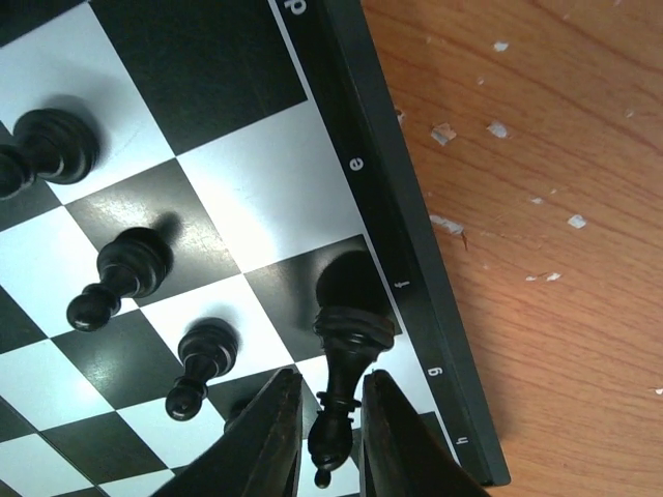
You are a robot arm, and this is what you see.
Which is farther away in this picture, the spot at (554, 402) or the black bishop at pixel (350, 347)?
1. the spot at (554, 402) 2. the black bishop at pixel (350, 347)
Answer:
1
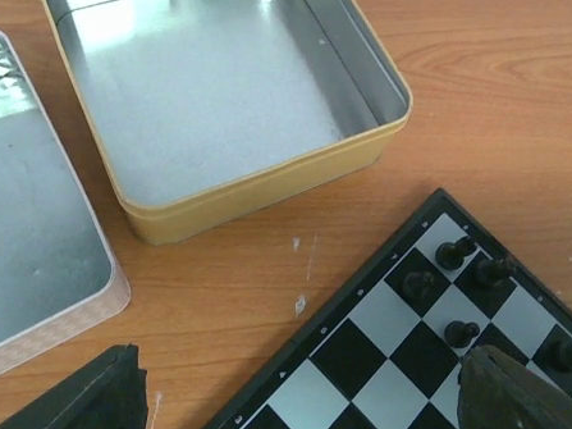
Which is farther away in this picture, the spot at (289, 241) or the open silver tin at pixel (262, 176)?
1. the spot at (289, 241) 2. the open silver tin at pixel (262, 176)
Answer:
1
